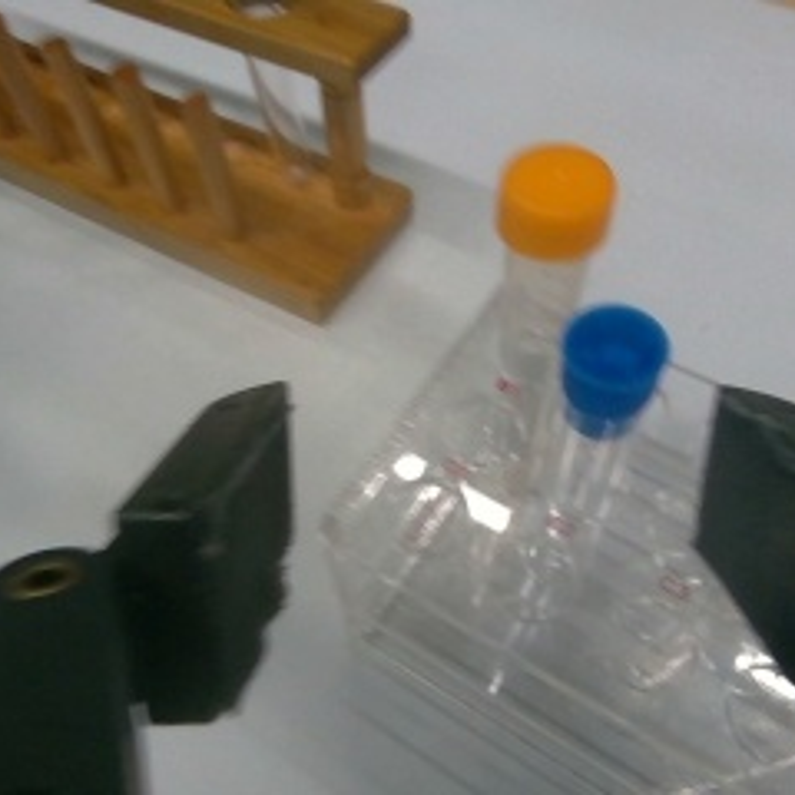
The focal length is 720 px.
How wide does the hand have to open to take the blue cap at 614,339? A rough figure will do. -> 14 mm.
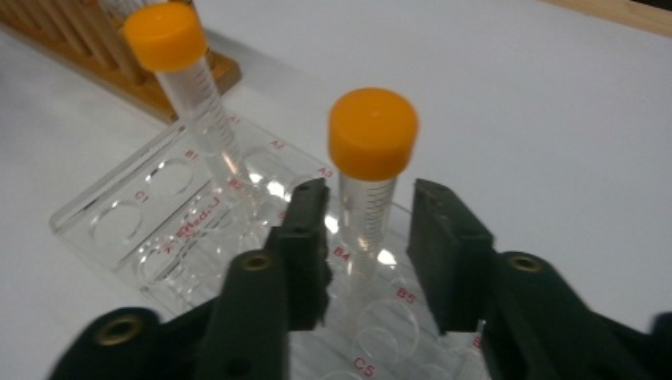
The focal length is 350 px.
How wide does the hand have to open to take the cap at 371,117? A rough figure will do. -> 19 mm.
